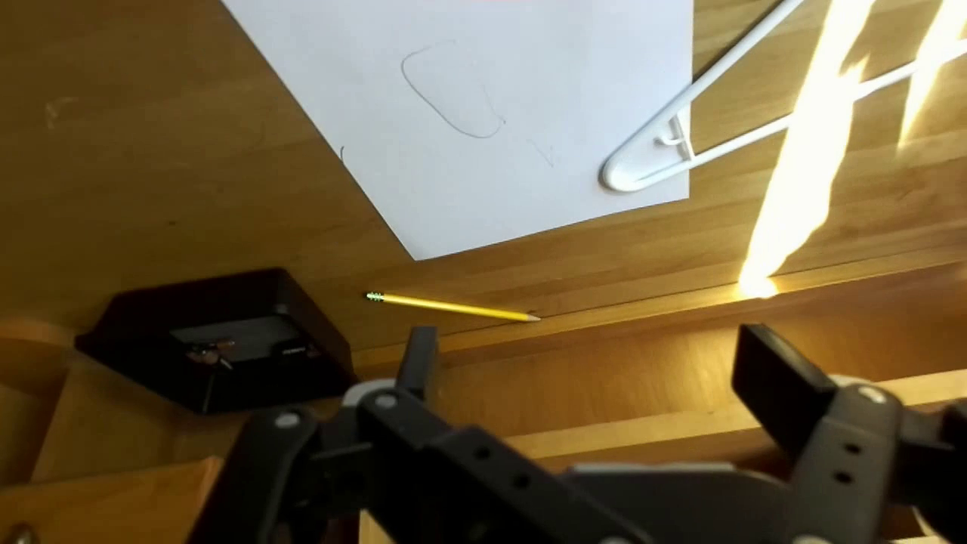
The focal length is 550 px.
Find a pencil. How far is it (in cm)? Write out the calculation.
Location: (453, 307)
Opposite edges: (365, 295), (541, 320)
Size in pixels = √((541 − 365)² + (320 − 295)²) = 178 px
Physical size ≈ 17.9 cm
Depth = focal length × physical size ÷ size in pixels = 550 × 17.9 ÷ 178 = 55.3 cm
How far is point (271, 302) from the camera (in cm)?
42.7
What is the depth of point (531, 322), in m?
0.566
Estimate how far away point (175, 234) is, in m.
0.406
